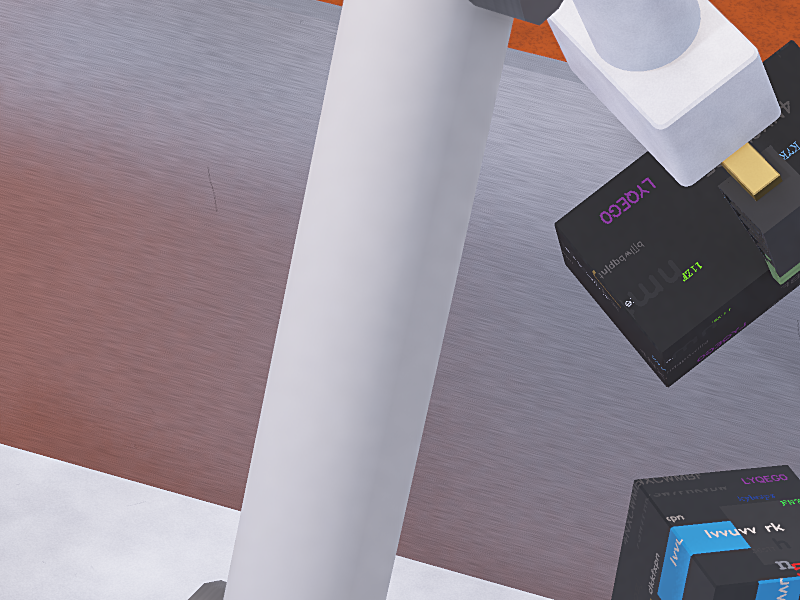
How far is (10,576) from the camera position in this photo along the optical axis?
1.458 m

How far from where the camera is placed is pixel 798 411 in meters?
1.635

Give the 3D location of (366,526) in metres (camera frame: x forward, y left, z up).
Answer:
(1.097, 0.011, -0.075)

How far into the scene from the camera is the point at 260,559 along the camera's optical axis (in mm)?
1104

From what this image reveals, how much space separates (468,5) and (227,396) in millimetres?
722

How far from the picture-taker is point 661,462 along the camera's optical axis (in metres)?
1.671

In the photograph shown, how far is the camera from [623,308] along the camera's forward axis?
58.11 inches

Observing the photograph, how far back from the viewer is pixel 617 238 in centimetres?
148.4

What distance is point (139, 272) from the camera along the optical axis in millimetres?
1715

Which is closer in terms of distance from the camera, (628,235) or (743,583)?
(743,583)

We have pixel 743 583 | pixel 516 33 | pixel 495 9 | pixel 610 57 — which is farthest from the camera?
pixel 516 33

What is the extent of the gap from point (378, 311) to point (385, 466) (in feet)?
0.185

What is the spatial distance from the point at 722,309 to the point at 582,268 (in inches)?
2.77

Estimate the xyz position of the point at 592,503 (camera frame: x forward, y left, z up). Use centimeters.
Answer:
(169.4, -9.9, -10.4)

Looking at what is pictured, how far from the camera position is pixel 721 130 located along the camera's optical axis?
1.382 metres

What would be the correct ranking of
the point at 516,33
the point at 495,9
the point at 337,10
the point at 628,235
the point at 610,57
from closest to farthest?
the point at 495,9 < the point at 610,57 < the point at 628,235 < the point at 337,10 < the point at 516,33

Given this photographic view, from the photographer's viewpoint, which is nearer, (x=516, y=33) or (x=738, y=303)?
(x=738, y=303)

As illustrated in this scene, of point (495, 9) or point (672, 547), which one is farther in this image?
point (672, 547)

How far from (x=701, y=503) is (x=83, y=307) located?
23.81 inches

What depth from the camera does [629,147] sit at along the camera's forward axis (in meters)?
1.599

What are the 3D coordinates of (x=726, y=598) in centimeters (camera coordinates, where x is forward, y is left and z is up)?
(115.9, -11.5, -10.5)

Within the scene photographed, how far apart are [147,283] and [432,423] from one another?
165 millimetres

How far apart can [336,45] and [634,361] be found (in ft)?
2.014
